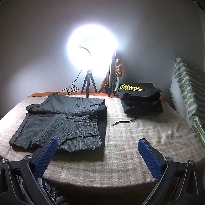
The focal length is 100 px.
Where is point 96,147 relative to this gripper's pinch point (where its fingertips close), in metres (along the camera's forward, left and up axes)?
(0.149, 0.013, -0.088)

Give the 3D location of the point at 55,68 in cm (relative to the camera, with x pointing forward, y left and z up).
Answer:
(64.5, 33.7, 25.2)

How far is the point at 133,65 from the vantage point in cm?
64.6

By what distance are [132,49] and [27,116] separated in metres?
0.739

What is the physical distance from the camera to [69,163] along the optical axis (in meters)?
0.234

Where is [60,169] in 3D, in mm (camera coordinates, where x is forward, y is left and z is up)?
(212, 116, -184)

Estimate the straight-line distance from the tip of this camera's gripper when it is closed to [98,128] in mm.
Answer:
242

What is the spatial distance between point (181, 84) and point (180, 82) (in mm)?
20

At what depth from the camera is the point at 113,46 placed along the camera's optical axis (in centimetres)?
55.4

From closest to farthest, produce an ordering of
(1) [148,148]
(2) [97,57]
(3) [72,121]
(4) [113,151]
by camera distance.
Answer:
(1) [148,148] → (4) [113,151] → (3) [72,121] → (2) [97,57]

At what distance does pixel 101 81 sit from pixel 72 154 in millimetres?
554

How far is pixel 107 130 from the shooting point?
381 mm

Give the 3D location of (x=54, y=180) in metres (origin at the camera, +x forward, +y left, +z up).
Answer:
(0.180, 0.126, -0.203)

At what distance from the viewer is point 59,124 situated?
0.345 meters

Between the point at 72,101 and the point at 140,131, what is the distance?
0.404m

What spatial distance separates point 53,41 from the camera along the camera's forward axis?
1.732ft

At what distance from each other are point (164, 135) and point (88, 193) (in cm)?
36.2

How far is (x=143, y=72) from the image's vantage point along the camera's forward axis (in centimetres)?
67.8

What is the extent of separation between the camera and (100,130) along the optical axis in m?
0.371

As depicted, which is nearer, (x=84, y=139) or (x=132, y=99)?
(x=84, y=139)

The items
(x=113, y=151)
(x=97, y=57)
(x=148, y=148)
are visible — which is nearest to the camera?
(x=148, y=148)

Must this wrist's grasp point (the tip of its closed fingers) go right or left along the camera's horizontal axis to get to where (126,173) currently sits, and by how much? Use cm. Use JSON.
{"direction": "right", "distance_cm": 7.6}

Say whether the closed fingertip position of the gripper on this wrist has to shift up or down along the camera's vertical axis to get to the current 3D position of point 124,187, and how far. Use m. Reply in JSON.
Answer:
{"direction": "down", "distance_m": 0.174}

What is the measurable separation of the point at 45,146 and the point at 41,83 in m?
0.784

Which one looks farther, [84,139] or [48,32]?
[48,32]

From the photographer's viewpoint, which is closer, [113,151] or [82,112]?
[113,151]

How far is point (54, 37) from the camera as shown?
517mm
